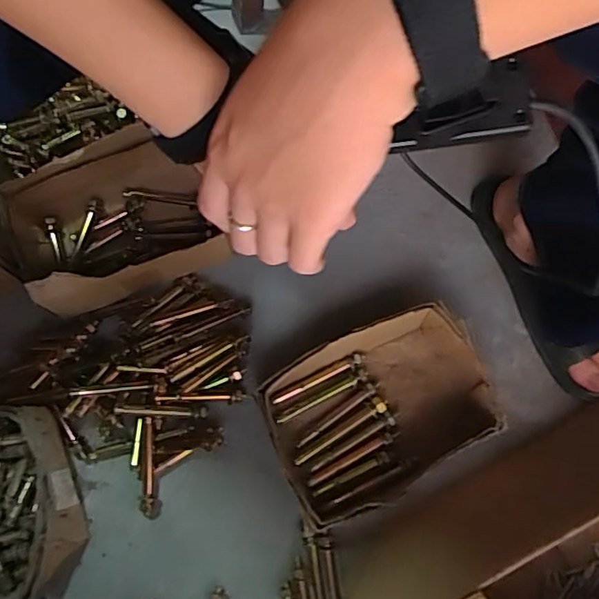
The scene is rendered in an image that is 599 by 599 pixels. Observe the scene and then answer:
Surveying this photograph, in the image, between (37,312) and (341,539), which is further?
(37,312)

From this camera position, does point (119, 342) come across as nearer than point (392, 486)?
No

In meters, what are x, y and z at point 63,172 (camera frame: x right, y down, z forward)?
(-0.265, -0.142, 0.606)

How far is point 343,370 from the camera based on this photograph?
60.2 centimetres

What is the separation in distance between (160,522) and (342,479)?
197 mm

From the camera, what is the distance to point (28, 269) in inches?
23.17

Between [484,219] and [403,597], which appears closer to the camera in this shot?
[403,597]

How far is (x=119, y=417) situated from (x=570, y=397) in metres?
0.50

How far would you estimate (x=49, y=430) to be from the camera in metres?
0.56

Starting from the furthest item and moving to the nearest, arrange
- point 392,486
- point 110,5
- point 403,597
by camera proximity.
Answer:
point 392,486 → point 403,597 → point 110,5

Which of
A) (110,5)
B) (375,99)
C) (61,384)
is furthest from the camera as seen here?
(61,384)

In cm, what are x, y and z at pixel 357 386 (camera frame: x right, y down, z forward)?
(6.4, 9.7, 59.7)

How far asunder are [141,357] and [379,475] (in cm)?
28.1

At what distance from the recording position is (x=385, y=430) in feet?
1.92

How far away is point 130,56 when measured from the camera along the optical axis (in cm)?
26.3

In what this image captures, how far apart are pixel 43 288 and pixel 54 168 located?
14.3cm

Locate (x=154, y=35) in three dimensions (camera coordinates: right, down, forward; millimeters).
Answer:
(-71, -130, 265)

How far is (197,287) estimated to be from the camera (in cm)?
63.7

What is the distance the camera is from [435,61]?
0.18 meters

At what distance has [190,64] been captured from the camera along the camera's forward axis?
0.28 metres

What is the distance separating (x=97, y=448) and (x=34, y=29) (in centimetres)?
45.4

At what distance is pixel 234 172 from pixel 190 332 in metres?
0.38

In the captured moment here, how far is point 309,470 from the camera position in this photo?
0.57 metres
